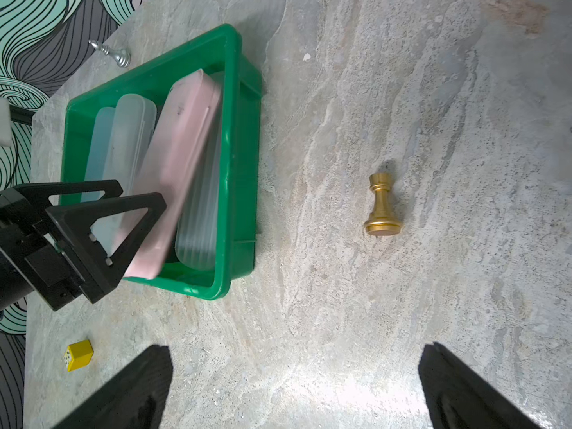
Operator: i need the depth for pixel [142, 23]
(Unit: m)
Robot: 0.432
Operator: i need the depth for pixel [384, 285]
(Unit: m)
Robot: 0.217
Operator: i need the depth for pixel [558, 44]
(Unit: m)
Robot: 0.167
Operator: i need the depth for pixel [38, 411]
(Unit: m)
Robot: 0.571
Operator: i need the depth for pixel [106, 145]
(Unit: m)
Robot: 0.379
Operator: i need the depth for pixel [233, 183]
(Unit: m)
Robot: 0.241
